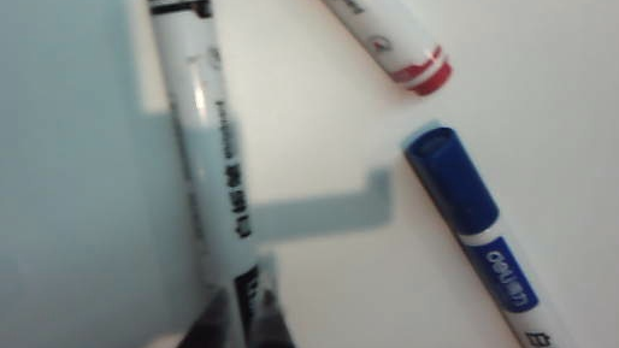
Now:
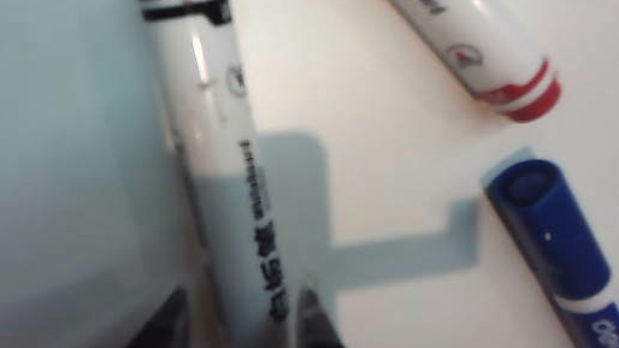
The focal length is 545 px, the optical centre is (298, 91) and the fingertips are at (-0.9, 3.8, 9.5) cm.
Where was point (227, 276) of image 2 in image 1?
[205, 201]
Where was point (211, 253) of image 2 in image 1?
[193, 184]
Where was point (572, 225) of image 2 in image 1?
[465, 173]
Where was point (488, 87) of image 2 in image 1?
[397, 68]
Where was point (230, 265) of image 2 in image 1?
[207, 192]
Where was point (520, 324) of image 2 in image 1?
[436, 261]
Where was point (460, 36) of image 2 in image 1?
[375, 29]
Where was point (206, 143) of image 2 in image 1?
[191, 101]
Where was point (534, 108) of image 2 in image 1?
[430, 83]
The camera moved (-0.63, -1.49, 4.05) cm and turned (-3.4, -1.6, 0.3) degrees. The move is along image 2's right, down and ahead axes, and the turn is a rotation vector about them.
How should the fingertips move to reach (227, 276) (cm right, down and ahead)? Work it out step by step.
Match in image 1: (205, 201)
Lens distortion: small
Corrected for the turn = (205, 201) rotated by (3.4, 1.6, -0.3) degrees = (222, 168)
Disparity in y = 168 − 276 = -108 px
Pixels from centre = 168 − 91 = 77 px
Depth = (focal length × move down − pixels from centre × move ahead) / disparity = (545 × (-1.49) − 77 × 4.05) / (-108) = (-812.05 − 311.85) / (-108) = -1123.9 / (-108) = 10.4 cm
Right of the camera = (x − centre x) × depth / focal length = (227 − 298) × 10.4 / 545 = -1.4 cm
Down from the camera = (y − centre y) × depth / focal length = (276 − 91) × 10.4 / 545 = 3.5 cm
Offset = (right, down, depth) − fingertips = (-1.4, 3.5, 10.4) − (-0.9, 3.8, 9.5) = (-0.5, -0.3, 0.9) cm
Is that point where the fingertips would close? maybe
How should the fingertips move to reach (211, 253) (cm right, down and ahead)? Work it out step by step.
Match in image 1: (193, 184)
Lens distortion: small
Corrected for the turn = (193, 184) rotated by (3.4, 1.6, -0.3) degrees = (210, 151)
Disparity in y = 151 − 253 = -102 px
Pixels from centre = 151 − 91 = 60 px
Depth = (focal length × move down − pixels from centre × move ahead) / disparity = (545 × (-1.49) − 60 × 4.05) / (-102) = (-812.05 − 243) / (-102) = -1055.05 / (-102) = 10.3 cm
Right of the camera = (x − centre x) × depth / focal length = (211 − 298) × 10.3 / 545 = -1.6 cm
Down from the camera = (y − centre y) × depth / focal length = (253 − 91) × 10.3 / 545 = 3.1 cm
Offset = (right, down, depth) − fingertips = (-1.6, 3.1, 10.3) − (-0.9, 3.8, 9.5) = (-0.7, -0.7, 0.8) cm
Is that point where the fingertips would close? maybe
